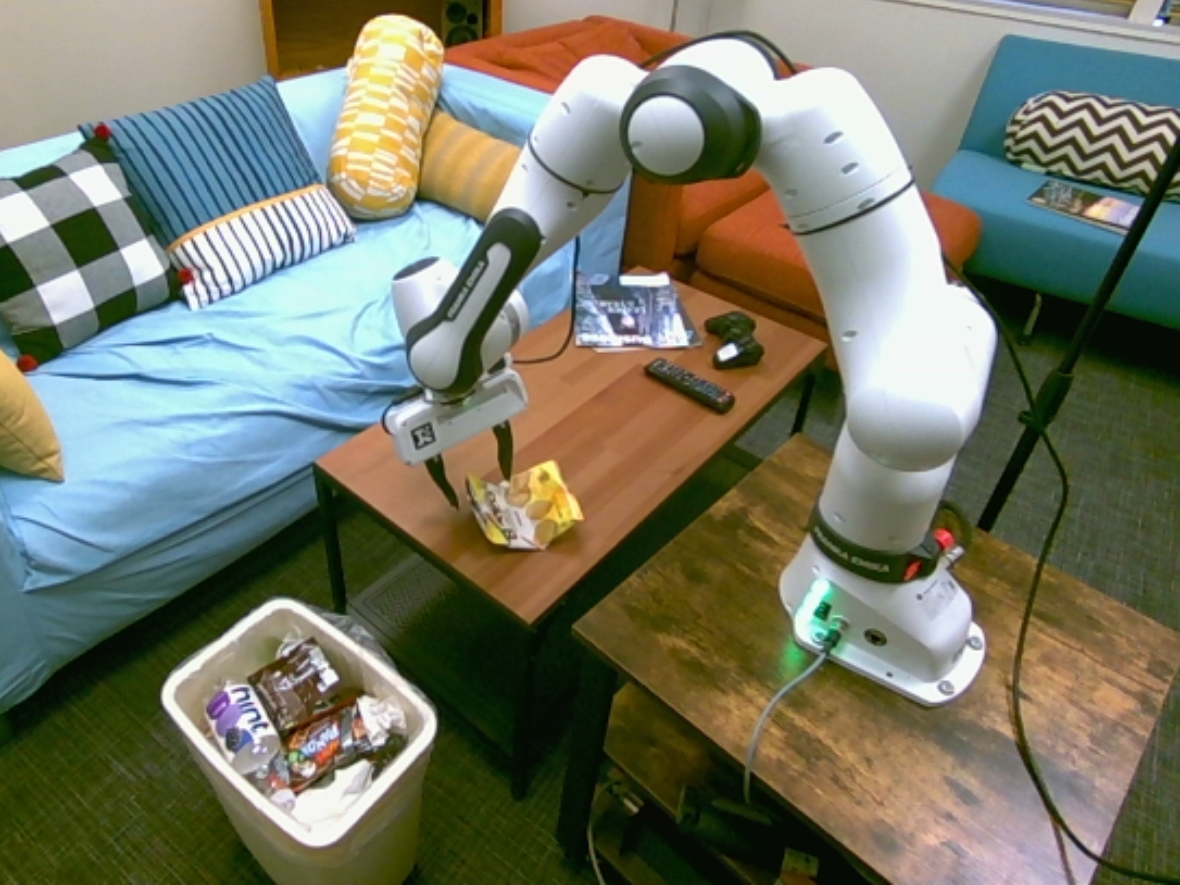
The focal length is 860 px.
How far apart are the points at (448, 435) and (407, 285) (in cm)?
22.2
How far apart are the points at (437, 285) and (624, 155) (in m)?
0.316
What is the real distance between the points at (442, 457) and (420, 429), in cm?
5.9
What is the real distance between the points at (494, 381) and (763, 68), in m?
0.539
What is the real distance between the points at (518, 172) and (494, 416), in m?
0.399
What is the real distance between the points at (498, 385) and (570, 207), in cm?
36.4
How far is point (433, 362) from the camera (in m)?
0.989
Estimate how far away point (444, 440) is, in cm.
117.2
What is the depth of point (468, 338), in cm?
96.6
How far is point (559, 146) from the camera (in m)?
0.862
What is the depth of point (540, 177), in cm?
88.9
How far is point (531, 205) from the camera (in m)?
0.897
